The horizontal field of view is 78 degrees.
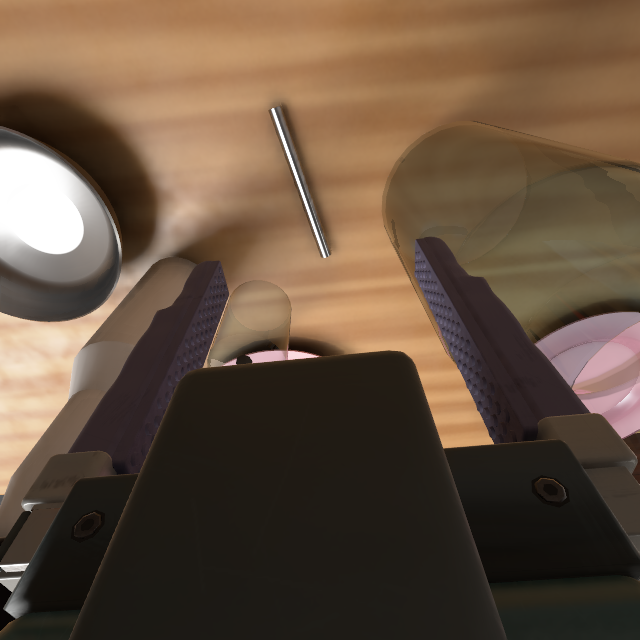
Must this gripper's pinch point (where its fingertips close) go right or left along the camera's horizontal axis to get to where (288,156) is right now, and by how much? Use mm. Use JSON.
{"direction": "left", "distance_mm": 23}

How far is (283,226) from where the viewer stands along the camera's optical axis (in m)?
0.335

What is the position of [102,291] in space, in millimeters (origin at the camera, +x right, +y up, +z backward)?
(-180, 24, -325)

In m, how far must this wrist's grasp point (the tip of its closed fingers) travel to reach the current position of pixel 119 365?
0.140

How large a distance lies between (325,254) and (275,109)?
0.382 feet

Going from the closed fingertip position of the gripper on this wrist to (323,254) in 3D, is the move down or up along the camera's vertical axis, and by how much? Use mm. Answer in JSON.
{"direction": "up", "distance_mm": 34}

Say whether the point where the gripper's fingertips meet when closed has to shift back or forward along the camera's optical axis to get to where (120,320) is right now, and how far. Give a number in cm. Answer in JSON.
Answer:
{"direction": "forward", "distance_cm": 8.9}

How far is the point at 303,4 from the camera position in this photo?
25.7 centimetres

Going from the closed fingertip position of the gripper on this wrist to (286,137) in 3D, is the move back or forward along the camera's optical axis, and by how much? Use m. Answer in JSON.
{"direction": "forward", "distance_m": 0.123}

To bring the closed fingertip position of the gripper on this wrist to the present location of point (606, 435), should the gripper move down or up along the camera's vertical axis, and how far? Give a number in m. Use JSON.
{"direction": "down", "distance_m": 0.043}

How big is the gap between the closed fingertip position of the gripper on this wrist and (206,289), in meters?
0.049

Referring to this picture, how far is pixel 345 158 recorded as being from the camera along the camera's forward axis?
307 millimetres

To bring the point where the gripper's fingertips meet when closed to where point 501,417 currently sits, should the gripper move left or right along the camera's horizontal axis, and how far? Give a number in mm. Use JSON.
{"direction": "right", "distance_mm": 41}

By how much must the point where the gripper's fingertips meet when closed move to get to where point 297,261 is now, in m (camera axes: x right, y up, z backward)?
(-0.020, 0.030, -0.185)

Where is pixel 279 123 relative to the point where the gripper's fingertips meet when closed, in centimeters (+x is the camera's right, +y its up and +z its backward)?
(-2.9, 12.0, -11.8)

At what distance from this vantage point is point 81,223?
32.3cm

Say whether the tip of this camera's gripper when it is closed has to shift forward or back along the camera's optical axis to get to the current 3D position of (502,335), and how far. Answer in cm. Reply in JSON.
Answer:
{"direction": "back", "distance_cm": 6.6}

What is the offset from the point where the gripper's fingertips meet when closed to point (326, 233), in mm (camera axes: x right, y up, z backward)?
(6, 52, -172)
